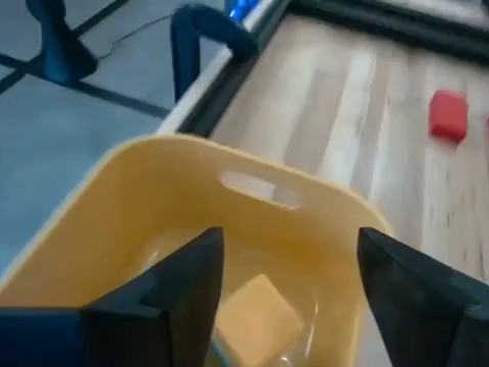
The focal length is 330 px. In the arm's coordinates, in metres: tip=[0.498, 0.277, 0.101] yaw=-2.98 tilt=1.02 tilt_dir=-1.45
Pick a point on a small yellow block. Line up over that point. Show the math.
Small yellow block: at (258, 319)
Spot straight below the gripper: (277, 308)
Offset right in the image ≈ -0.009 m
Offset up in the image ≈ -0.006 m
Image right, in the arm's axes = (cos(yaw), sin(yaw)) = (cos(-2.98), sin(-2.98)) = (-0.987, -0.161)
Image up, in the arm's axes = (-sin(yaw), cos(yaw)) = (0.161, -0.987)
Move = offset right × image right + offset up × image up = -0.009 × (-0.987, -0.161) + (-0.006) × (0.161, -0.987) = (0.008, 0.007) m
Goal = tip + move = (0.498, 0.277) + (0.008, 0.007) = (0.506, 0.284) m
Length of the move = √(0.008² + 0.007²) = 0.011 m
Lined up before the move (within 0.02 m)? 0.011 < 0.02, so yes
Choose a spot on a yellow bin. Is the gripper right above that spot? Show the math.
Yellow bin: at (156, 194)
Spot straight below the gripper: (277, 308)
Offset right in the image ≈ -0.067 m
Offset up in the image ≈ 0.060 m
Image right, in the arm's axes = (cos(yaw), sin(yaw)) = (cos(-2.98), sin(-2.98)) = (-0.987, -0.161)
Image up, in the arm's axes = (-sin(yaw), cos(yaw)) = (0.161, -0.987)
Move = offset right × image right + offset up × image up = -0.067 × (-0.987, -0.161) + 0.060 × (0.161, -0.987) = (0.076, -0.048) m
Goal = tip + move = (0.498, 0.277) + (0.076, -0.048) = (0.574, 0.229) m
Length of the move = √(0.076² + (-0.048)²) = 0.090 m
Lined up (within 0.02 m)? 0.090 ≥ 0.02, so no
